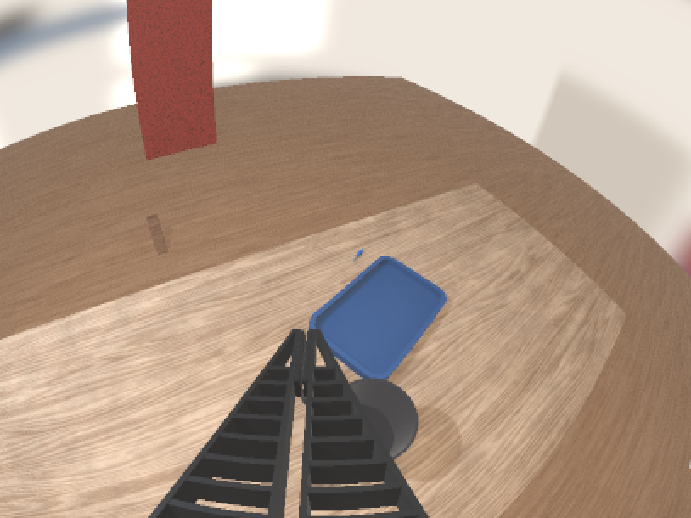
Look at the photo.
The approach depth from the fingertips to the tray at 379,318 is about 29.7 centimeters.
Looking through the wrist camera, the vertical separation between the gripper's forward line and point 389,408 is 20.4 centimeters down.
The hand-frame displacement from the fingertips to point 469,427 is 19.0 centimeters right, 25.4 centimeters down and 14.8 centimeters forward.
